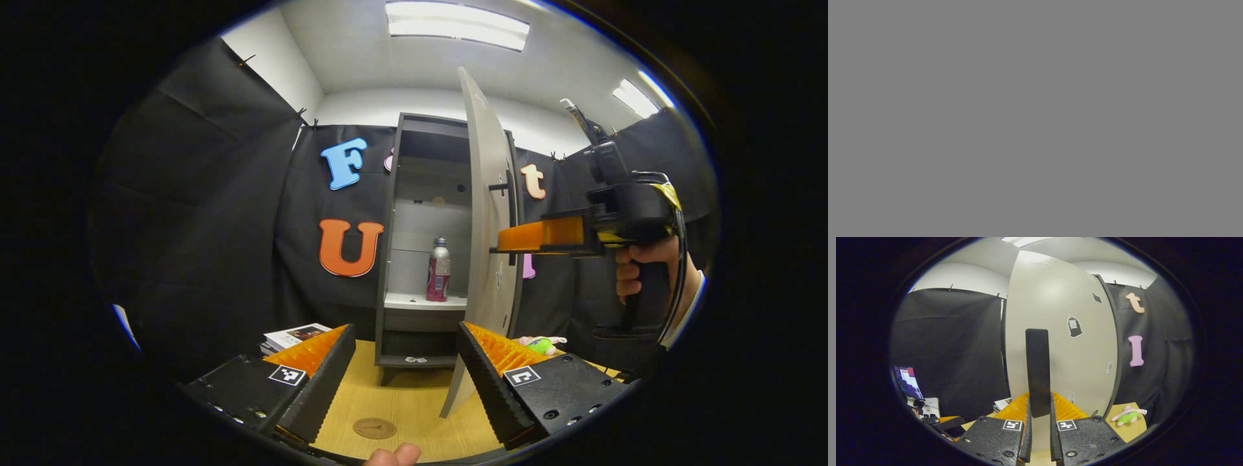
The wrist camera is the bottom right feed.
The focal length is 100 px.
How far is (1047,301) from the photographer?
16.9 cm

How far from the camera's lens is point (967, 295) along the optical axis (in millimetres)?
758

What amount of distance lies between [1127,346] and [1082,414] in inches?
37.97

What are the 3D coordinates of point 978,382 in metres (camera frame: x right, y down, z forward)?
(-0.630, 0.337, 0.877)

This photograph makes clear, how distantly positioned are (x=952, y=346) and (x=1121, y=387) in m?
1.784

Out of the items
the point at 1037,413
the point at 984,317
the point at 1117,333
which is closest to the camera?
the point at 1037,413

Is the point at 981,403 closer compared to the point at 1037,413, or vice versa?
the point at 1037,413

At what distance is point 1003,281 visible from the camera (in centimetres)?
141.4

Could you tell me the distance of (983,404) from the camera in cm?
85.7

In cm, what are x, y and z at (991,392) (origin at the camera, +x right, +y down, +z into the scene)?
(-54.2, 49.1, 97.4)

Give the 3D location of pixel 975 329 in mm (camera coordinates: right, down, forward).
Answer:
(-690, -301, 907)

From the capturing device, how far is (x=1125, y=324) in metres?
0.667

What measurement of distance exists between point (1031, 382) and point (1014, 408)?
46 millimetres

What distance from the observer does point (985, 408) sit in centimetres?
86.7

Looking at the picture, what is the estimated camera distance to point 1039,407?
127 mm

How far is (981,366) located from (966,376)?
22.0cm

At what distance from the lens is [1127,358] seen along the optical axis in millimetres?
677

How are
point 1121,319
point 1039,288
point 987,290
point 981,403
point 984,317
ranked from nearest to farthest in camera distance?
1. point 1039,288
2. point 1121,319
3. point 981,403
4. point 984,317
5. point 987,290

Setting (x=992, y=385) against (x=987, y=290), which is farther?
(x=987, y=290)

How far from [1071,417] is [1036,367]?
8.2 centimetres

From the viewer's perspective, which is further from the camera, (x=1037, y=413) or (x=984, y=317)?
(x=984, y=317)

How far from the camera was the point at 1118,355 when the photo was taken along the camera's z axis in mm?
284

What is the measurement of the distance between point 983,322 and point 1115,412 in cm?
167.8
